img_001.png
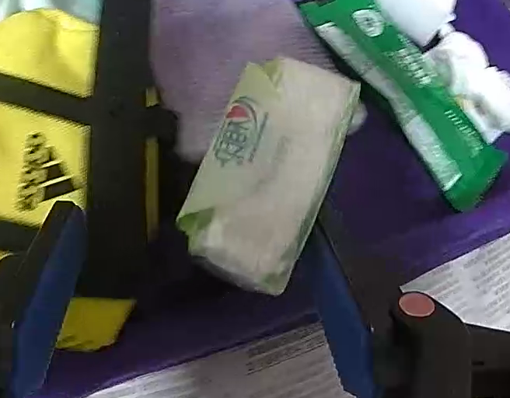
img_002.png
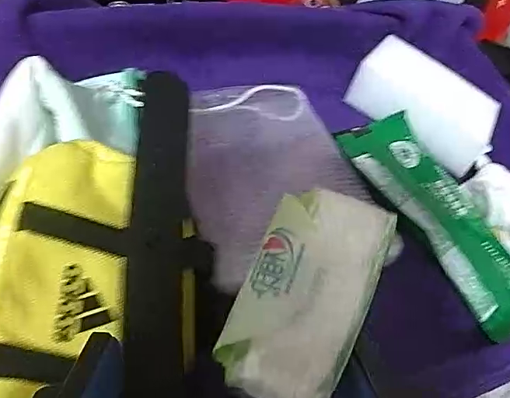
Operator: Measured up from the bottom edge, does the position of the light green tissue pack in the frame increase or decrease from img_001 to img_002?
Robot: Decrease
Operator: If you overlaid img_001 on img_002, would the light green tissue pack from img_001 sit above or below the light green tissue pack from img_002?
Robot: Above
